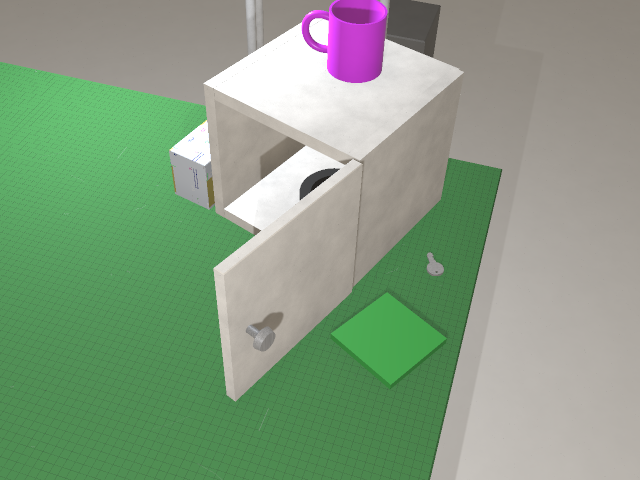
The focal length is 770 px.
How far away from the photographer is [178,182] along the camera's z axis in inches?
44.35

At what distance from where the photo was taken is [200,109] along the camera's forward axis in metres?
1.303

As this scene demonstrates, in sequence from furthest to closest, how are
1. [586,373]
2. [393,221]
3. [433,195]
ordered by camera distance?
[586,373] > [433,195] > [393,221]

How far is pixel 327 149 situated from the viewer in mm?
891

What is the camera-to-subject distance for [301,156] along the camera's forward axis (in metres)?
1.194

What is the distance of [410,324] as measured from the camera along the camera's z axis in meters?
0.972

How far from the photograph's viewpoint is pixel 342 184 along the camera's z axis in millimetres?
847

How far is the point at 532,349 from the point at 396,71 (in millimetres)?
1038

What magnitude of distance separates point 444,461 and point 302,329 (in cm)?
80.3

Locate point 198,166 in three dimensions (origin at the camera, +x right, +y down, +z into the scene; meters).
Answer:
(-0.170, -0.103, 1.076)

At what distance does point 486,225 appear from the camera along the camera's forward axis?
1.119 metres

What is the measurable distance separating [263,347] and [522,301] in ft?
4.102

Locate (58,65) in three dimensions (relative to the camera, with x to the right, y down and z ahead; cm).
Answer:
(-89.7, -59.8, 263.2)

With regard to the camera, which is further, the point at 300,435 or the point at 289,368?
the point at 289,368

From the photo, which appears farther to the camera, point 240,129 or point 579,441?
point 579,441

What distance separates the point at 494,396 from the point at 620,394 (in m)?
0.289

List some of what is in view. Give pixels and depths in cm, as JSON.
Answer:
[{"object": "mug", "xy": [351, 40], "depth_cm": 93.5}]

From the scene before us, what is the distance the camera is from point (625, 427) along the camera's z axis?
5.513 feet
